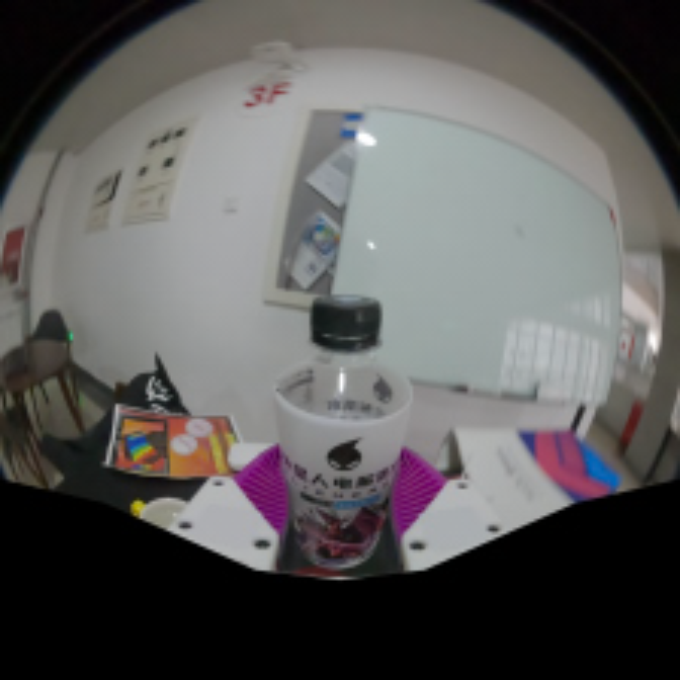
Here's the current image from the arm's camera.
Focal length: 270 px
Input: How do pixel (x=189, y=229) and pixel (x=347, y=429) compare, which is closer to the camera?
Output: Of pixel (x=189, y=229) and pixel (x=347, y=429), the camera is closer to pixel (x=347, y=429).
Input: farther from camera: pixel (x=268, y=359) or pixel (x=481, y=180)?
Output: Between pixel (x=268, y=359) and pixel (x=481, y=180), the one lying at greater depth is pixel (x=268, y=359).
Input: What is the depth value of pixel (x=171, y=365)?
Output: The distance from the camera to pixel (x=171, y=365) is 132.7 cm.
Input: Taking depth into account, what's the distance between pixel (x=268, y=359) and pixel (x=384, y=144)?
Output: The direct distance between pixel (x=268, y=359) and pixel (x=384, y=144) works out to 103.7 cm.
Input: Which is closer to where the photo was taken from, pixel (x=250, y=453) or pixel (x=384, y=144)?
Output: Of pixel (x=250, y=453) and pixel (x=384, y=144), the lower depth value goes to pixel (x=250, y=453).
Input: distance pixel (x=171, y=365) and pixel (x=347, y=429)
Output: Pixel (x=347, y=429) lies at a distance from pixel (x=171, y=365) of about 159.3 cm.
